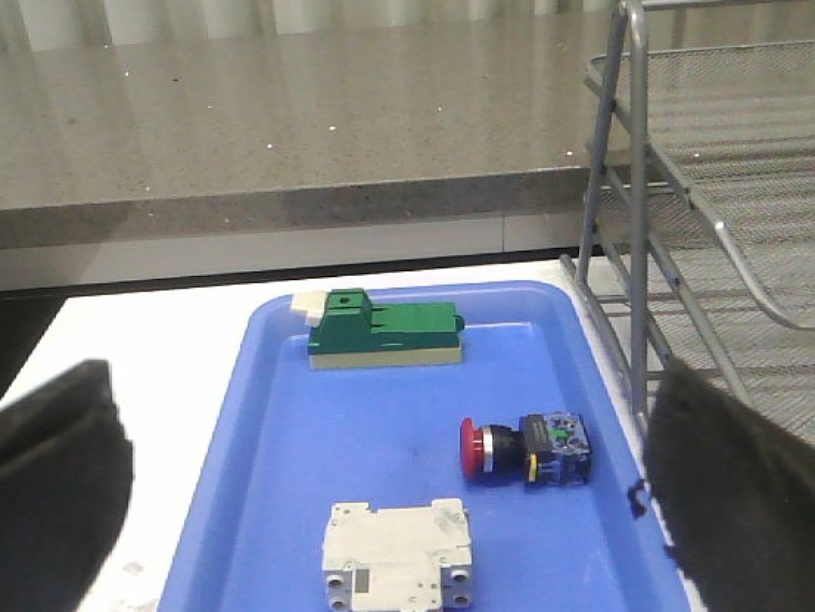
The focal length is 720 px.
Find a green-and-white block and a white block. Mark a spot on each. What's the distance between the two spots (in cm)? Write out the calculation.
Green-and-white block: at (383, 335), depth ≈ 54.5 cm
White block: at (394, 556), depth ≈ 36.8 cm
Gap in the image plane ≈ 9.2 cm
Depth gap = 54.5 − 36.8 = 17.7 cm
Total distance = √(gap in the image plane² + depth gap²) = √(9.2² + 17.7²) = 19.9 cm
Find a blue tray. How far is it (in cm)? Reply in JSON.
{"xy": [280, 524], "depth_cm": 43.3}
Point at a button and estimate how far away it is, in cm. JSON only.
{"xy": [528, 449], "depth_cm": 43.3}
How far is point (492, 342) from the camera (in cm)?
57.2
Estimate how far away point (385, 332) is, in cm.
54.3
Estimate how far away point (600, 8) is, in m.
1.200
